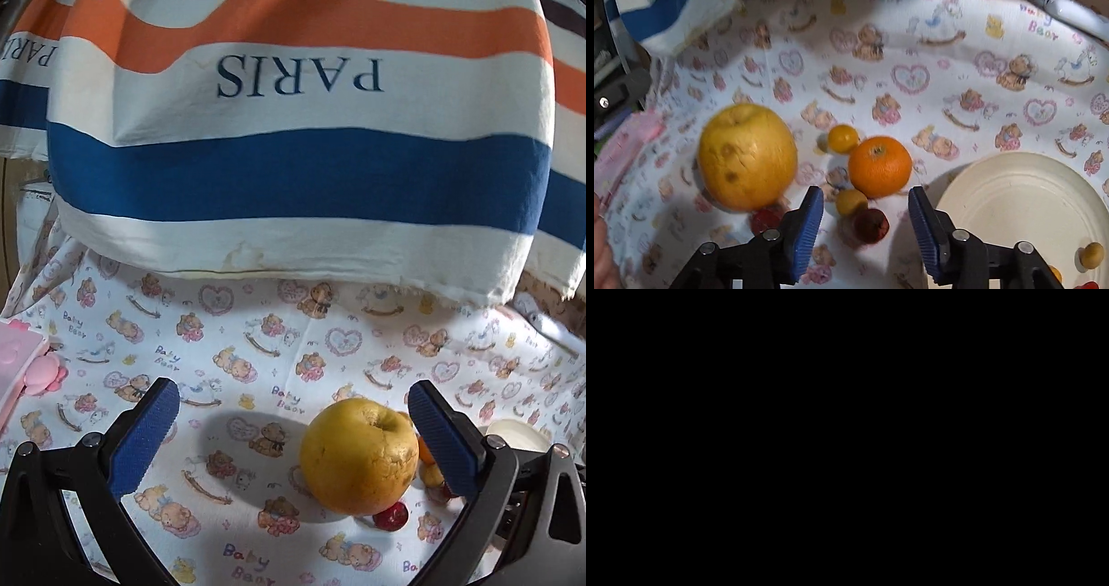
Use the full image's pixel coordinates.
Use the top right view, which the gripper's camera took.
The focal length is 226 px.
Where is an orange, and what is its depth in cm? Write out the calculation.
Position in the image: (879, 166)
Opposite edges: (850, 181), (908, 152)
Size in pixels = sqrt((908 - 850)^2 + (181 - 152)^2) = 65 px
Actual size ≈ 4.9 cm
Distance from the camera = focal length * actual size / size in pixels = 226 * 4.9 / 65 = 17.0 cm
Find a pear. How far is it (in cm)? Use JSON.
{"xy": [747, 156], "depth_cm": 13.6}
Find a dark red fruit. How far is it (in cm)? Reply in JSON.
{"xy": [871, 225], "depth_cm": 14.3}
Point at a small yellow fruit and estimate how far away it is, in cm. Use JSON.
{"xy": [851, 201], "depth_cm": 16.0}
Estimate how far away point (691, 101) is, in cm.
32.5
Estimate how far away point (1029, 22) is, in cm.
12.5
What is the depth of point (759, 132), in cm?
14.5
